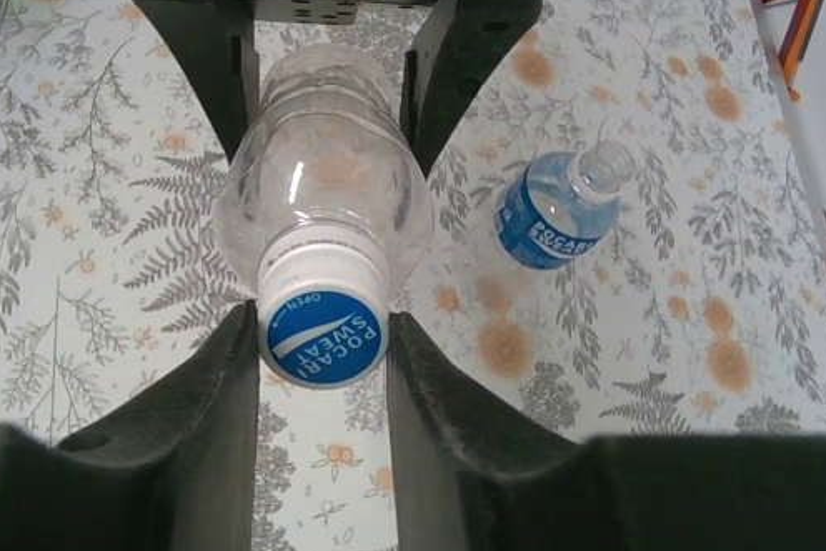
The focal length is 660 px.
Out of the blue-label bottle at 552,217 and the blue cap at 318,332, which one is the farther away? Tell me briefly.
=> Looks like the blue-label bottle.
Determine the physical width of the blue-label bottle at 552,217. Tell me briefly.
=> I'd estimate 6.2 centimeters.
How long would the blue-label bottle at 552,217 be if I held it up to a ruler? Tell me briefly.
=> around 9.2 centimeters
